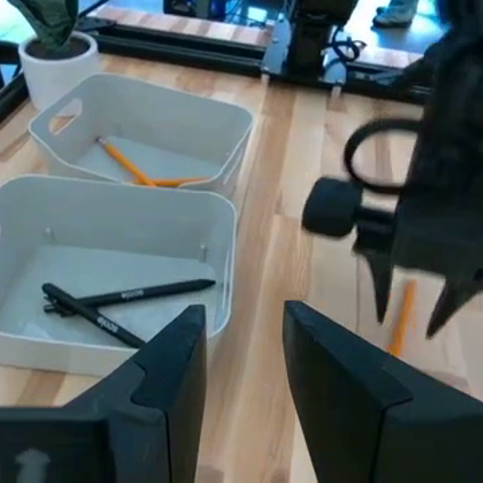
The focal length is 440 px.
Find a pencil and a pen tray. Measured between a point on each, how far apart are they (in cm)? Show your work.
Pencil: at (110, 148), depth ≈ 50.9 cm
Pen tray: at (95, 236), depth ≈ 40.3 cm
Difference across the image ≈ 10.6 cm
Depth difference = 50.9 - 40.3 = 10.6 cm
Total distance = sqrt(difference across the image^2 + depth difference^2) = sqrt(10.6^2 + 10.6^2) = 15.0 cm
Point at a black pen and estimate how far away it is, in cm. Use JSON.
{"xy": [57, 294], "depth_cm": 35.4}
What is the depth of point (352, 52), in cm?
66.6
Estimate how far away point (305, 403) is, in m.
0.090
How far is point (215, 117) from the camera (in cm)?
47.9
